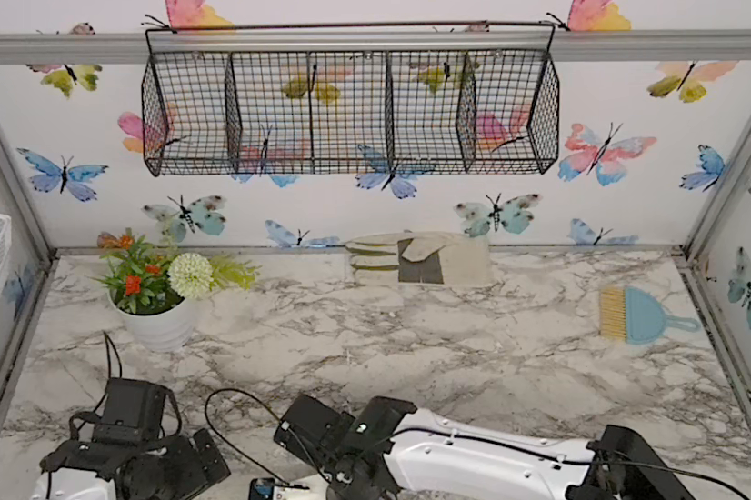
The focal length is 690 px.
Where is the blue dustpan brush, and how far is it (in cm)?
(631, 315), 113.8 cm
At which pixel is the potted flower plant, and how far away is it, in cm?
(153, 290), 98.0 cm
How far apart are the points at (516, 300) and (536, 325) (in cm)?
5.8
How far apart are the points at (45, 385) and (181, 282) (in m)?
0.29
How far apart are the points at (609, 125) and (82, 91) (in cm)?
81.9
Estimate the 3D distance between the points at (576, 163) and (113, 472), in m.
0.90
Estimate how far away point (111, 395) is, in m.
0.70
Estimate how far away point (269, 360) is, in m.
1.09
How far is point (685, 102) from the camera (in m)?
1.05
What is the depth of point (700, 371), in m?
1.07
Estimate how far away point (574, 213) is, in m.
1.22
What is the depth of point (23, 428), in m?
1.01
